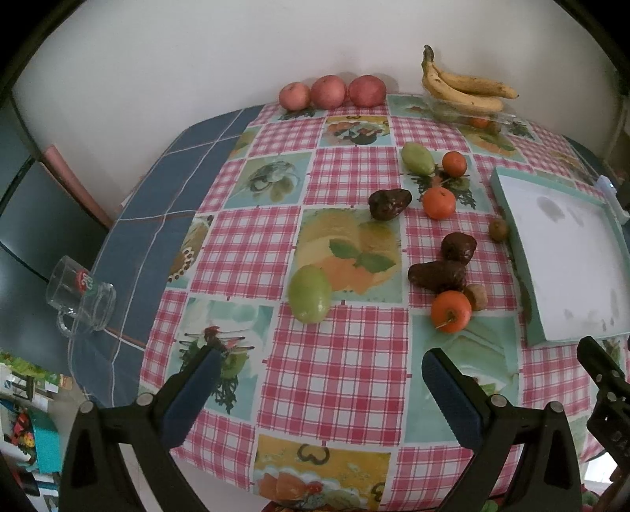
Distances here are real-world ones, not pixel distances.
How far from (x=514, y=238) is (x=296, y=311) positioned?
0.806ft

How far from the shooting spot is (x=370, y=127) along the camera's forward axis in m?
0.35

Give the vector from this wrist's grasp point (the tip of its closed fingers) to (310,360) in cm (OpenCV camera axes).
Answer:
(-0.8, 4.1, 7.6)

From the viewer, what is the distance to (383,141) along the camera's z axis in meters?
0.33

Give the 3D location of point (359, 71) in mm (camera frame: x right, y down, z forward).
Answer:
(92, -469, 401)

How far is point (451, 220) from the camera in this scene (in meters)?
0.25

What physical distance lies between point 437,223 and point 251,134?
1.288 feet

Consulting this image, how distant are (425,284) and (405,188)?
14.3 cm

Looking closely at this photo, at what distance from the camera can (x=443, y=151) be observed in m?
0.30

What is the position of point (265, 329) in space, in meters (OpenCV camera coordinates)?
(-0.052, 0.052, 0.229)

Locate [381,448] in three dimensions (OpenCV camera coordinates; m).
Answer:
(0.051, 0.141, 0.157)

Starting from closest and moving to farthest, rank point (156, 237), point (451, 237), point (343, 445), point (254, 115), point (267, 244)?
1. point (343, 445)
2. point (451, 237)
3. point (267, 244)
4. point (156, 237)
5. point (254, 115)

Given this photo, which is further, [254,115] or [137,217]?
[254,115]

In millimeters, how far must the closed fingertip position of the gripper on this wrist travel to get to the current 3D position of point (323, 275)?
90

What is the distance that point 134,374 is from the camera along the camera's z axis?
0.23 metres

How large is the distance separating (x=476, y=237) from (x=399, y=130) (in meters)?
0.23

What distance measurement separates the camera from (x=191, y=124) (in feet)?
1.84

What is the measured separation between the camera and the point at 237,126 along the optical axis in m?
0.46

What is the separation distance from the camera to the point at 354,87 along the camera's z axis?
0.37 m

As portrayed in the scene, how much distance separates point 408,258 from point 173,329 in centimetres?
27.8

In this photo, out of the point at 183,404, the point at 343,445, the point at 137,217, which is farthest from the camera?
the point at 137,217

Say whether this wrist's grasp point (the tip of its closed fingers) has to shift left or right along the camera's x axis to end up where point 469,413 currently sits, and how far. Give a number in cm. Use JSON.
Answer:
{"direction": "right", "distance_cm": 5.0}

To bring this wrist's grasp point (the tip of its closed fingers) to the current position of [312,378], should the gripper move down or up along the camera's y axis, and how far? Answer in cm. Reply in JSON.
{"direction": "down", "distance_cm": 5.4}

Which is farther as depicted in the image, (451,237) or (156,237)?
(156,237)

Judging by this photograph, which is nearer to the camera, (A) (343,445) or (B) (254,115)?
(A) (343,445)

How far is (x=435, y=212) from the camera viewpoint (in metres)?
0.23

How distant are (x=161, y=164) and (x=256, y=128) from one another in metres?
0.28
